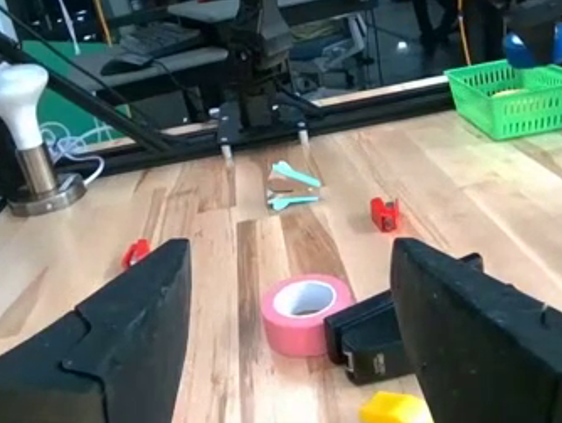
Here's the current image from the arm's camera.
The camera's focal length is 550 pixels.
Of two statements, 'the black stapler is left of the centre' and 'the black stapler is right of the centre', which is false, the first or the second? -> the first
The black stapler sits toward which compass direction, east or west, if this photo was taken with the camera level and looking north? -> east
